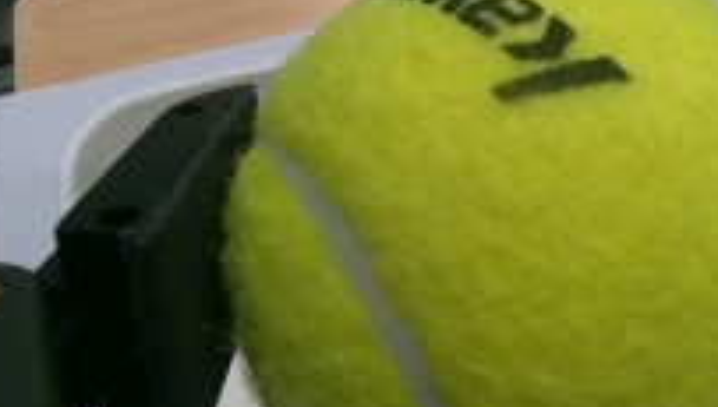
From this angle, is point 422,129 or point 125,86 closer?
point 422,129

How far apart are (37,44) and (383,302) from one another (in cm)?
35.5

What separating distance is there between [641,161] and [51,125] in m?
0.300

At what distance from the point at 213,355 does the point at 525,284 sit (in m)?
0.042

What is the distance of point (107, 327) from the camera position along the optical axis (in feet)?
0.267

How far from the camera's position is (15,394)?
2.60 inches

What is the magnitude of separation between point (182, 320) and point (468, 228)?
0.034 meters

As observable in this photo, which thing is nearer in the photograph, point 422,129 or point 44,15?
point 422,129

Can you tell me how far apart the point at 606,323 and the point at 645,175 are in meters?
0.014

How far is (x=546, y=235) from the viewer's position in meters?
0.066

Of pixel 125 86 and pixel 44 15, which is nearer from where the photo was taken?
pixel 125 86

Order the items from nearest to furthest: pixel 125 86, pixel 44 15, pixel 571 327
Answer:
1. pixel 571 327
2. pixel 125 86
3. pixel 44 15

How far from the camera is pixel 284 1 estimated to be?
0.379m

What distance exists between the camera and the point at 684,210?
0.215 ft

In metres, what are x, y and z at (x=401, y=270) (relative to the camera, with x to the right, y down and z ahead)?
(0.004, 0.006, 0.071)

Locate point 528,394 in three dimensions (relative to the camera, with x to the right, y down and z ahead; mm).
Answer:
(15, 17, 67)

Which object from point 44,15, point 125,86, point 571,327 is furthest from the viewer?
point 44,15

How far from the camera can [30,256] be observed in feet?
0.960

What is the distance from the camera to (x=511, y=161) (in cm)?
6.7

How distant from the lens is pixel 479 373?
6.8cm

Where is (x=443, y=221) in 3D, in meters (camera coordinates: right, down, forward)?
(0.008, 0.002, 0.069)

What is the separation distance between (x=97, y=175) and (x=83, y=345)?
0.113 metres

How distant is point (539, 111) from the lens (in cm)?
6.8
